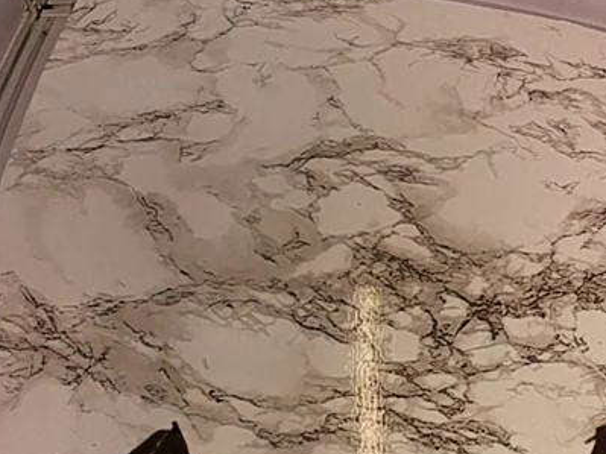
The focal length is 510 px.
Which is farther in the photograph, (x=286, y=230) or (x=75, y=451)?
(x=286, y=230)

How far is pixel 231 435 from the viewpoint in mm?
283

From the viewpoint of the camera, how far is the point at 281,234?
0.34 m

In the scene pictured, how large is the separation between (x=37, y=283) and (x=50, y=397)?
0.07m

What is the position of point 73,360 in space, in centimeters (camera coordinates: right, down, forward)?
(-14.5, 8.3, 29.5)

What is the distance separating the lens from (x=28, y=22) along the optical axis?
17.22 inches

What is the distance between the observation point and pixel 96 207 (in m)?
0.34

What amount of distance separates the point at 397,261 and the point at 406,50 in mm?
198

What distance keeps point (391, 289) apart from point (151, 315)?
0.15 m

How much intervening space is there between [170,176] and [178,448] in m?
0.27

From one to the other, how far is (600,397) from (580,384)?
1.8 centimetres

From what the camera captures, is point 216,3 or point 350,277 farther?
point 216,3

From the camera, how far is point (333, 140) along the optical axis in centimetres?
37.6

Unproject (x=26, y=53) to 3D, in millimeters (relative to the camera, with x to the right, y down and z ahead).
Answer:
(-259, -151, 409)

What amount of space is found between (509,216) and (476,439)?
165 millimetres

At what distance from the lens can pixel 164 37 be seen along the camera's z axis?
41.2 centimetres

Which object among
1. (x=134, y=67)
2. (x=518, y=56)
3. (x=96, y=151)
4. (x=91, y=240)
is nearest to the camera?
(x=91, y=240)

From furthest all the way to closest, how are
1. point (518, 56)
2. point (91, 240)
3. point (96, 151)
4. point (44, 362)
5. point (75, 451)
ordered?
point (518, 56), point (96, 151), point (91, 240), point (44, 362), point (75, 451)

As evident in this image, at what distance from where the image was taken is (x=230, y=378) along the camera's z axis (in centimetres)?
29.8

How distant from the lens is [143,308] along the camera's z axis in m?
0.31

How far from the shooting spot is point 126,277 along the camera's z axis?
32.1 centimetres

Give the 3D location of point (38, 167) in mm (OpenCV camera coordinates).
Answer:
(-199, -41, 350)
